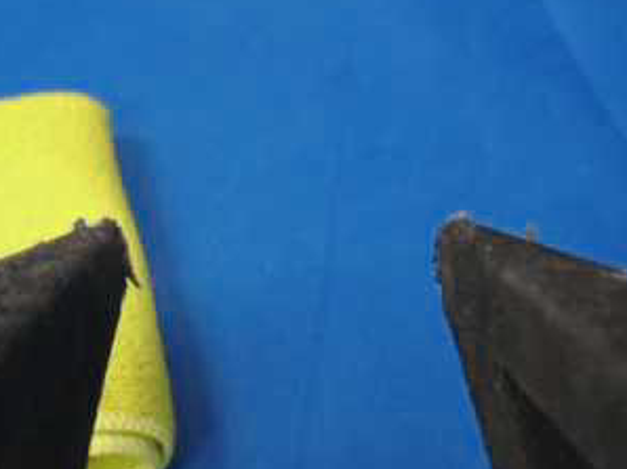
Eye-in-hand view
Out of pixel (x=196, y=78) and pixel (x=245, y=459), which is closer in?
Pixel (x=245, y=459)
Out of pixel (x=409, y=335) and pixel (x=360, y=9), which is closer in?
Pixel (x=409, y=335)
Out of pixel (x=320, y=120) and pixel (x=112, y=270), which is closer in?
Pixel (x=112, y=270)
i need the depth for pixel (x=379, y=226)
(in mm) Roughly is fine.
423 millimeters
If I drew a straight line from pixel (x=320, y=120) to pixel (x=379, y=226), how long would it be? (in mm) Roughly is fine.
48 millimeters
What's the spatial distance between pixel (x=360, y=9) and pixel (x=196, y=78)? (in mm) Roughly is fine.
67 millimeters
